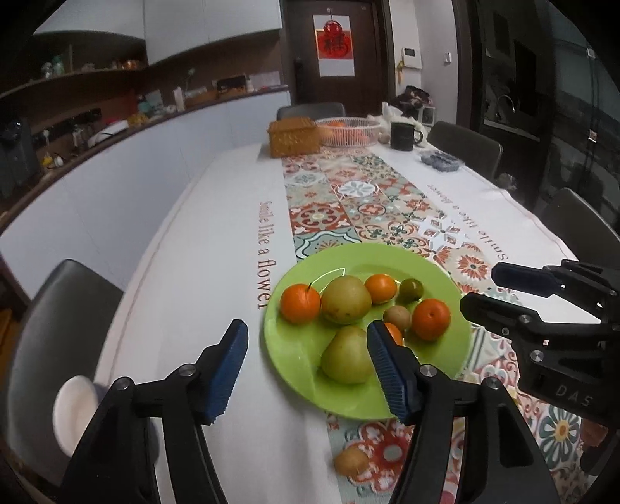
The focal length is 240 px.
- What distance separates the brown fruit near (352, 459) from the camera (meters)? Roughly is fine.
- 0.13 meters
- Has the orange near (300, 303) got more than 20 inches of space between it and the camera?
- no
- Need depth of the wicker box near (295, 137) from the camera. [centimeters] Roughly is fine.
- 67 centimeters
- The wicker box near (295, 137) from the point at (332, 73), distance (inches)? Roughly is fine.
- 66 inches
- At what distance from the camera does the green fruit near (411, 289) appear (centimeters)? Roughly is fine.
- 24 centimeters
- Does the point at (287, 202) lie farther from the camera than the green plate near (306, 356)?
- yes
